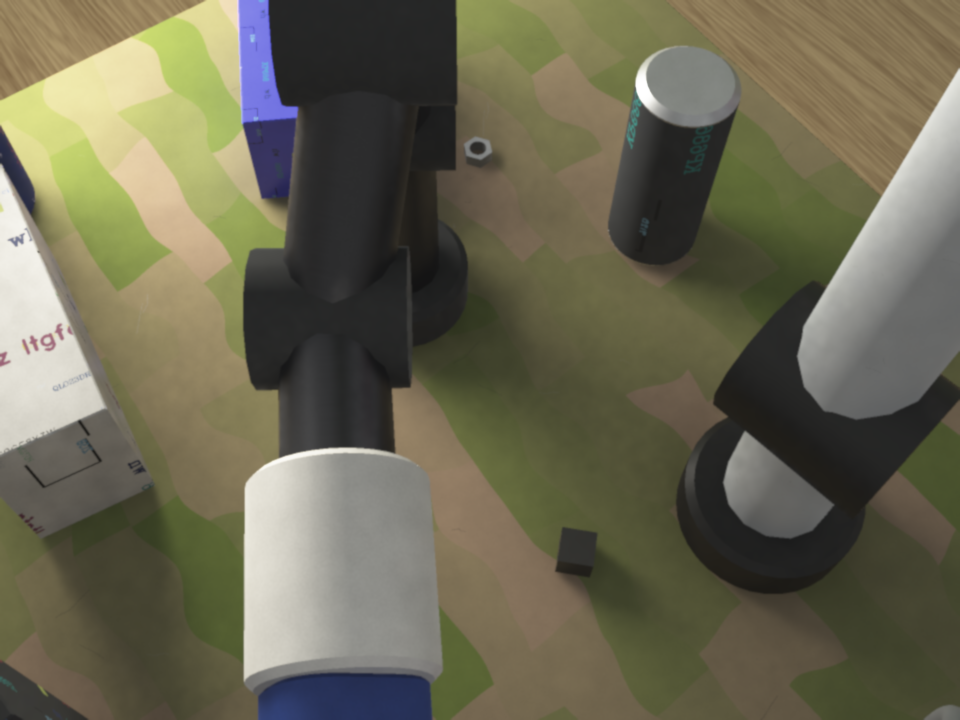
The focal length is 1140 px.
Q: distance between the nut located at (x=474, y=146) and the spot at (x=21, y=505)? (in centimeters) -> 33.9 cm
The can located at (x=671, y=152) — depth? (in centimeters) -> 58.1 cm
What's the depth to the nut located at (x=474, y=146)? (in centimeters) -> 71.2 cm
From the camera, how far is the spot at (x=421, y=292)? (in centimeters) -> 62.5 cm
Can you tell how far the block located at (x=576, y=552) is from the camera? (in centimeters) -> 57.4 cm
